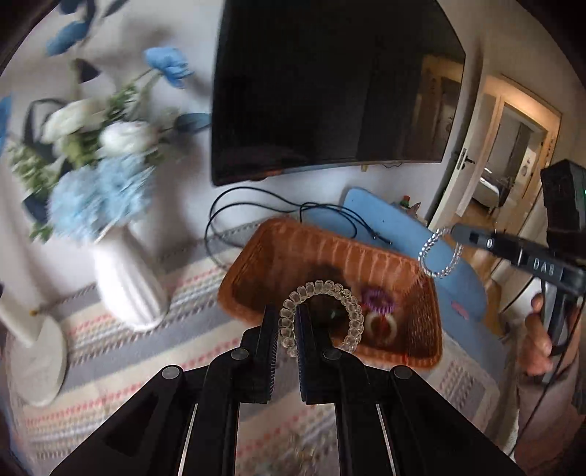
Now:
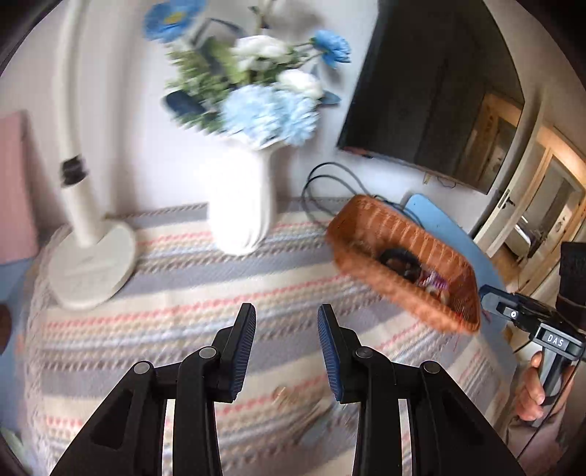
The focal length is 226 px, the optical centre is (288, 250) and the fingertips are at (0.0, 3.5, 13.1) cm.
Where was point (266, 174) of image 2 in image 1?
[125, 253]
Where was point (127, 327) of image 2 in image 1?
[75, 419]
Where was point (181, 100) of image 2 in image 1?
[35, 205]
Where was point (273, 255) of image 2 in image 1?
[180, 322]
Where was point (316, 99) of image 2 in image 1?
[144, 151]
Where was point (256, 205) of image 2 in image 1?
[129, 289]
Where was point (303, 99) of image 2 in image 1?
[123, 161]
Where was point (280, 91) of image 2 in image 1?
[101, 162]
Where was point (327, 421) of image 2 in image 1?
out of view
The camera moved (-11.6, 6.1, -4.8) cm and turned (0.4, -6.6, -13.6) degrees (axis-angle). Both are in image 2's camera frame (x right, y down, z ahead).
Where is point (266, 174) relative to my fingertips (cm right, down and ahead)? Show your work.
In image 1: (125, 253)
Lens distortion: too large to triangulate
Depth ≈ 26.0 cm
Right of the camera ≈ -2.6 cm
Down from the camera ≈ -9.1 cm
From the fingertips = (right, down, depth) - fingertips = (-2.6, -9.1, 26.0) - (0.0, 3.5, 13.1) = (-2.6, -12.6, 12.9) cm
Between the fingers? no
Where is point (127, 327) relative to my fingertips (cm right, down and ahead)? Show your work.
In image 1: (75, 419)
Lens distortion: too large to triangulate
Depth ≈ 20.1 cm
Right of the camera ≈ -18.5 cm
Down from the camera ≈ 8.8 cm
From the fingertips = (right, down, depth) - fingertips = (-18.5, 8.8, 20.1) - (0.0, 3.5, 13.1) = (-18.5, 5.3, 7.0) cm
Between the fingers? no
